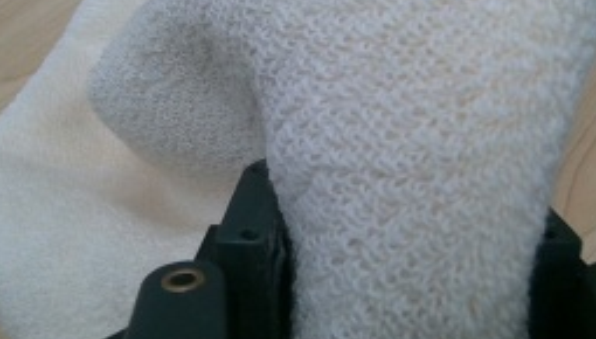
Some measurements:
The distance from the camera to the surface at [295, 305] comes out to 8 centimetres.
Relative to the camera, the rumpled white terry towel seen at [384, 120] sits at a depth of 8 centimetres.
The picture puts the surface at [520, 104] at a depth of 7 centimetres.
